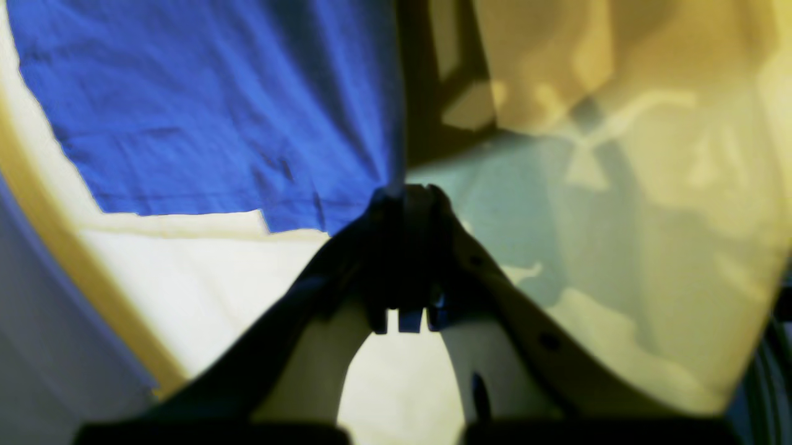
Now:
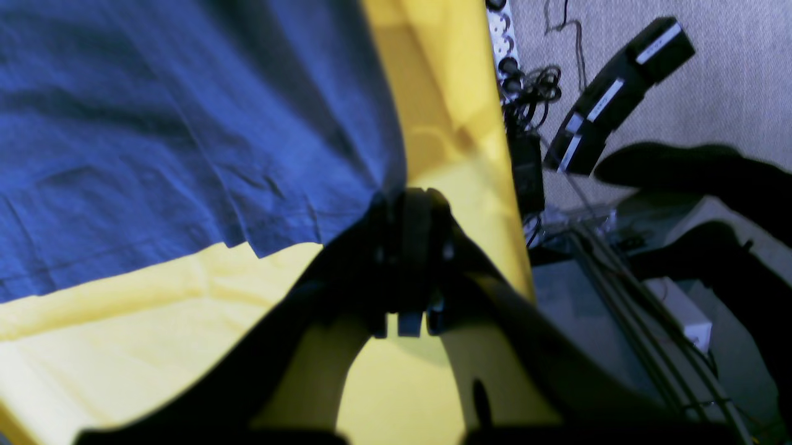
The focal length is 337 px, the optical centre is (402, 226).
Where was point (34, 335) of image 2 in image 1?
[203, 235]
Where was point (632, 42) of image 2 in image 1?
out of view
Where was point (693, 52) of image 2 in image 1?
out of view
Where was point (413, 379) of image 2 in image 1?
hidden
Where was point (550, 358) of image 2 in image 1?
on the gripper
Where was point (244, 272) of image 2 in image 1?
hidden
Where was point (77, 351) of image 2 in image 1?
[233, 258]
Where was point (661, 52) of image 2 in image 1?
out of view
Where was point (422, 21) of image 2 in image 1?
out of view
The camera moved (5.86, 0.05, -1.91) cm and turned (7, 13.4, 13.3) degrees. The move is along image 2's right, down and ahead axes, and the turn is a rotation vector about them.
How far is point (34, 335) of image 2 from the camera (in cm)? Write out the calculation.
Match in image 1: (203, 235)
Lens distortion: too large to triangulate
Depth by eye ≈ 22.9 cm
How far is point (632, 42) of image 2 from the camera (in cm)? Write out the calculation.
Match in image 1: out of view, so can't triangulate
Depth by eye ≈ 75.5 cm
